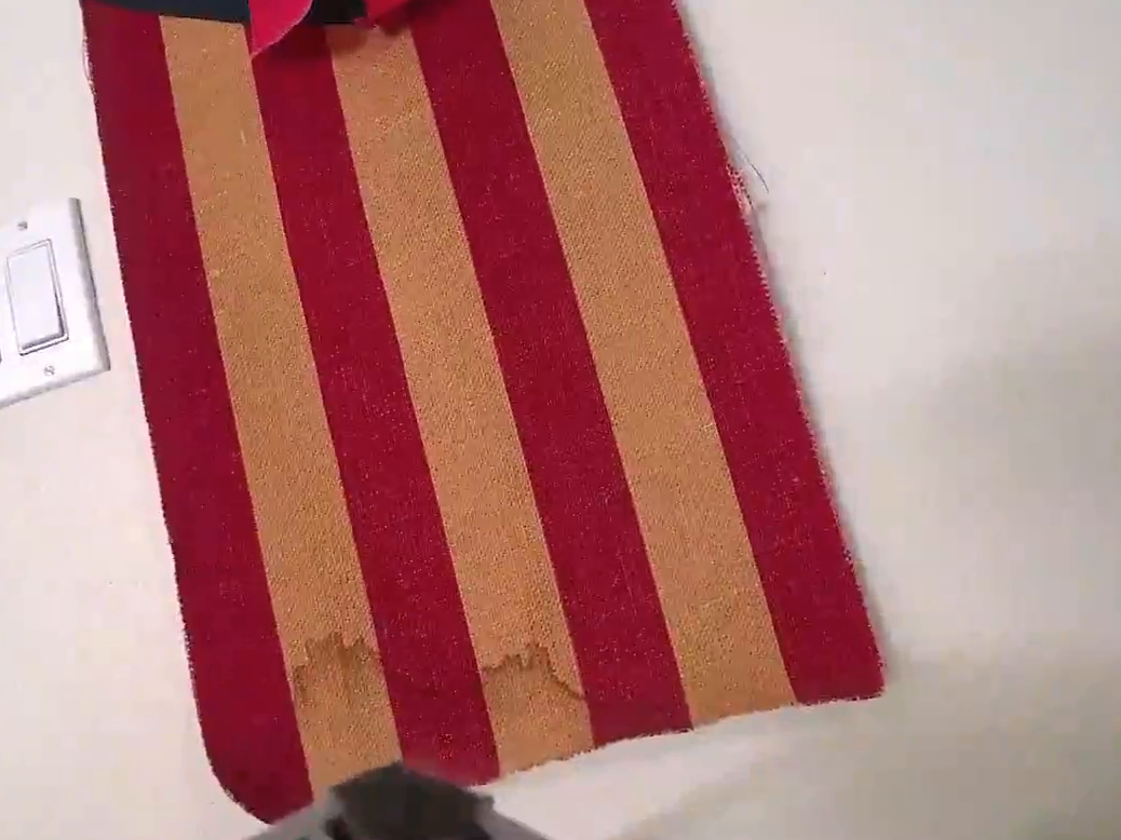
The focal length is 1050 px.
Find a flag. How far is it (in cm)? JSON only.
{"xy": [493, 477], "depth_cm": 55.3}
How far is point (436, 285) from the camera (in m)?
0.570
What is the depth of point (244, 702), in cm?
54.2
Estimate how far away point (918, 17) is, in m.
0.542
